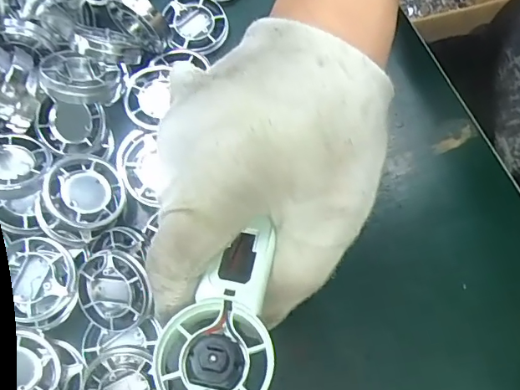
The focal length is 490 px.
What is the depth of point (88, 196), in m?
0.239
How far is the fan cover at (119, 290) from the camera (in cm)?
23.2
